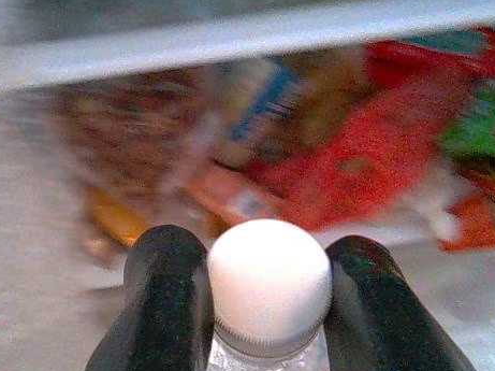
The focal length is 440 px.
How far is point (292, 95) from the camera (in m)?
0.390
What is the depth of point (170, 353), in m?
0.060
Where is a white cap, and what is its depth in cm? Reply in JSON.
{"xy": [270, 270], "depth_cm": 8.9}
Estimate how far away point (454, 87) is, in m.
0.348
